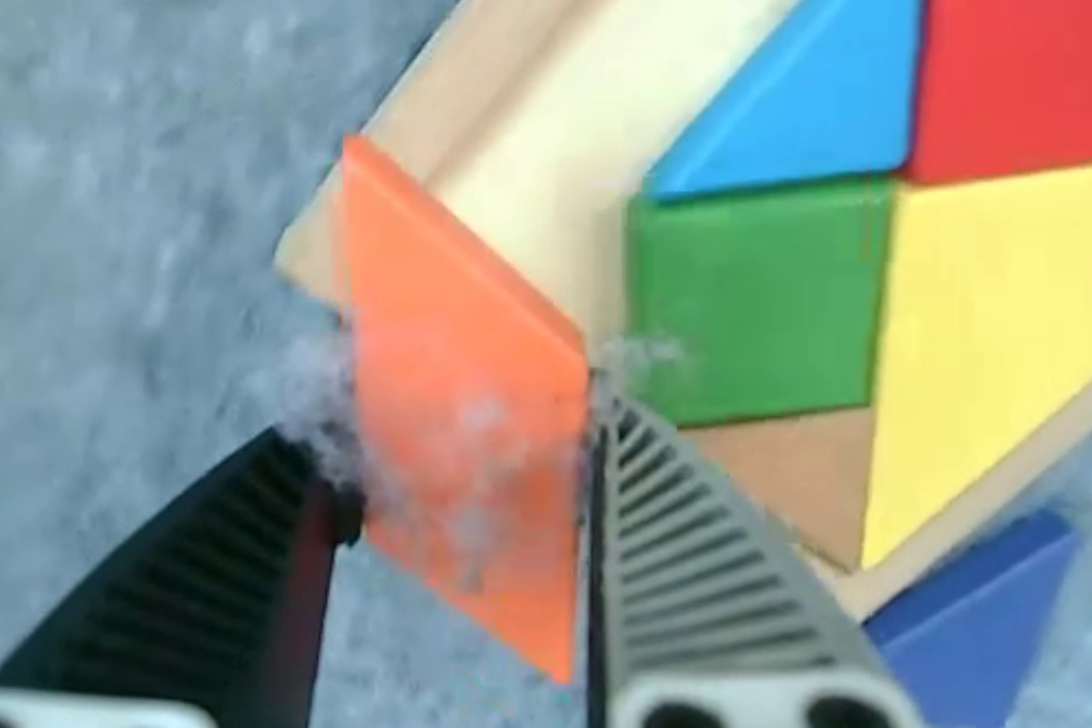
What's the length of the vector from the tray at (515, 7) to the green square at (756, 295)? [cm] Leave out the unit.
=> 5.3
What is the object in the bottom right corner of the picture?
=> It is a dark blue puzzle piece lying outside the wooden tray.
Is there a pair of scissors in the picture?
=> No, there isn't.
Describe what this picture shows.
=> A two-fingered gripper holds an orange parallelogram over the edge of a wooden tangram tray containing several colourful pieces, on a mottled grey surface.
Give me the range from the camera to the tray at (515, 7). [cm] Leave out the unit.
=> 12.2
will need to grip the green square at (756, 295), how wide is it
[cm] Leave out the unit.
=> 3.5
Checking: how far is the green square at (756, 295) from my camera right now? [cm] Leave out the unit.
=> 13.9
